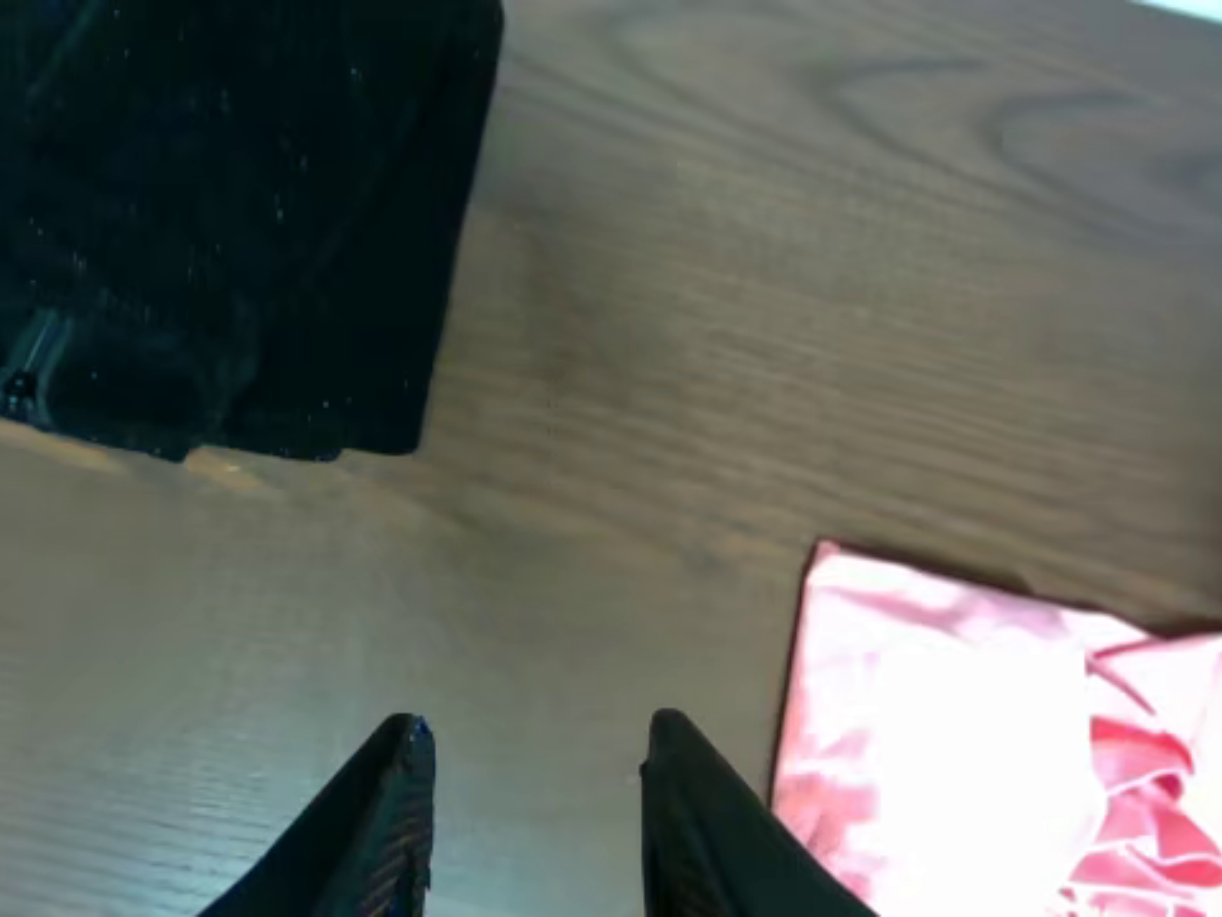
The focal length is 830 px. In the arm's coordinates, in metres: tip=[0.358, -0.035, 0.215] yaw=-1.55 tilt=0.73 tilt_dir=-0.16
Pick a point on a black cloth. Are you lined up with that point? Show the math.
Black cloth: at (138, 187)
Going straight down, the gripper lands at: (420, 701)
Offset right in the picture ~ -0.110 m
Offset up in the picture ~ 0.177 m
Picture right, in the arm's axes = (cos(yaw), sin(yaw)) = (cos(-1.55), sin(-1.55)) = (0.021, -1.000)
Picture up, in the arm's axes = (-sin(yaw), cos(yaw)) = (1.000, 0.021)
Move = offset right * picture right + offset up * picture up = -0.110 * (0.021, -1.000) + 0.177 * (1.000, 0.021) = (0.175, 0.114) m
Goal = tip + move = (0.358, -0.035) + (0.175, 0.114) = (0.533, 0.079) m
Distance to move = sqrt(0.175**2 + 0.114**2) = 0.209 m
Lined up (within 0.02 m)? 0.209 >= 0.02, so no
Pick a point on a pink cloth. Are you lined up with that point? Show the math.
Pink cloth: at (1042, 762)
Going straight down, the gripper lands at: (420, 701)
Offset right in the picture ~ 0.241 m
Offset up in the picture ~ -0.022 m
Picture right, in the arm's axes = (cos(yaw), sin(yaw)) = (cos(-1.55), sin(-1.55)) = (0.021, -1.000)
Picture up, in the arm's axes = (-sin(yaw), cos(yaw)) = (1.000, 0.021)
Move = offset right * picture right + offset up * picture up = 0.241 * (0.021, -1.000) + (-0.022) * (1.000, 0.021) = (-0.017, -0.241) m
Goal = tip + move = (0.358, -0.035) + (-0.017, -0.241) = (0.341, -0.276) m
Distance to move = sqrt((-0.017)**2 + (-0.241)**2) = 0.242 m
Lined up (within 0.02 m)? 0.242 >= 0.02, so no
